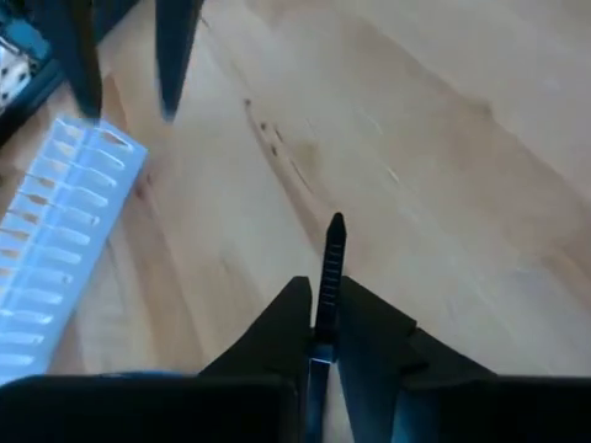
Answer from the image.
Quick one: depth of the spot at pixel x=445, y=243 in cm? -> Roughly 16.8cm.
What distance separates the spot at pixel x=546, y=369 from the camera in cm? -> It's roughly 13.6cm from the lens.
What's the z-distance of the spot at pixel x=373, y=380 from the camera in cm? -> It's about 6.8cm away.
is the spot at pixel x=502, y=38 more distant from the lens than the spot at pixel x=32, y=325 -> No
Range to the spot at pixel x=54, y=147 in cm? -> It's roughly 28.9cm from the lens.
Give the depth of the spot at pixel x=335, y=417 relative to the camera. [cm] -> Roughly 16.3cm.
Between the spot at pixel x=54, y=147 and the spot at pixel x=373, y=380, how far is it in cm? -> Looks like 30.4cm.
